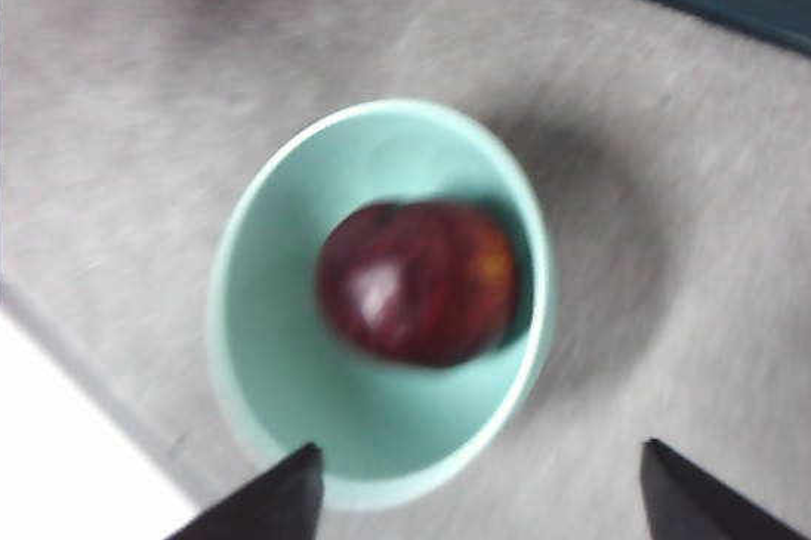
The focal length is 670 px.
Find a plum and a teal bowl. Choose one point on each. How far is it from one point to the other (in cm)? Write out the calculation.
Plum: at (416, 278), depth ~ 19.5 cm
Teal bowl: at (397, 426), depth ~ 22.6 cm
Gap across the image ~ 5.0 cm
Depth gap = 22.6 - 19.5 = 3.1 cm
Straight-line distance = sqrt(gap across the image**2 + depth gap**2) = sqrt(5.0**2 + 3.1**2) = 5.9 cm
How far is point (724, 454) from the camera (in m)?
0.21
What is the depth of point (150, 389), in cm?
31.5
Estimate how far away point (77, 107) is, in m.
0.36
